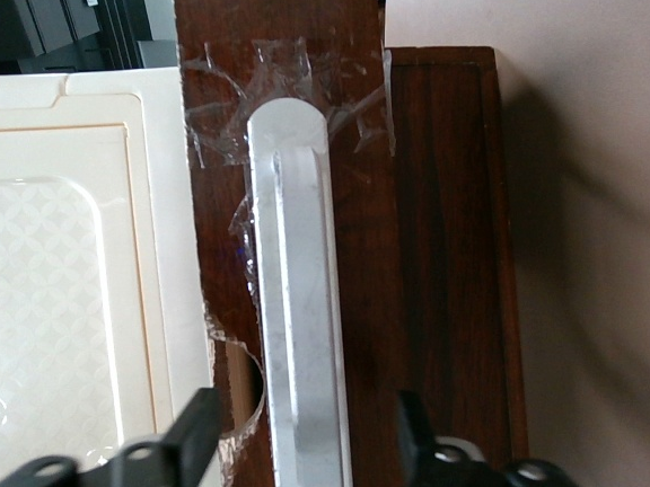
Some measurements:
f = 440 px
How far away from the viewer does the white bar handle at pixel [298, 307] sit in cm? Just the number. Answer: 14.4
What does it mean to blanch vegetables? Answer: Boil them briefly, then cool quickly
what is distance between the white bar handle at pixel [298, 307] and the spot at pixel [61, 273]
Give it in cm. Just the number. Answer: 21.0
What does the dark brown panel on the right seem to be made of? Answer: Wood or wood-look board
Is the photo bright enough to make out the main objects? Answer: Yes, the lighting is bright enough to see the main objects clearly.
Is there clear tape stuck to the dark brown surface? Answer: Yes, there is clear, wrinkled tape on the dark brown surface.
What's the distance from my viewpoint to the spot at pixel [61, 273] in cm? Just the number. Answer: 28.0
